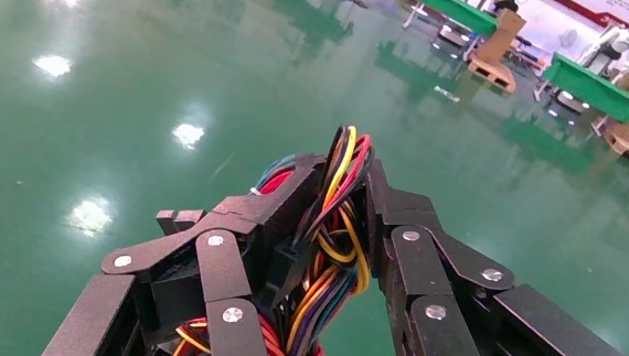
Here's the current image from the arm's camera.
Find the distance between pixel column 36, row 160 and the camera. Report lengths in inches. Close to 68.8 inches.
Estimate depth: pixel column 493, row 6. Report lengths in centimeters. Looks like 682.9 centimeters.
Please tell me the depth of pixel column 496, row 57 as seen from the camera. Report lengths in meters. It's 6.426 meters away.
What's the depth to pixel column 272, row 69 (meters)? 3.336 meters, roughly.
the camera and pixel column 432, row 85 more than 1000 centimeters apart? No.
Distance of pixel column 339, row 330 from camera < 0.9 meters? No.
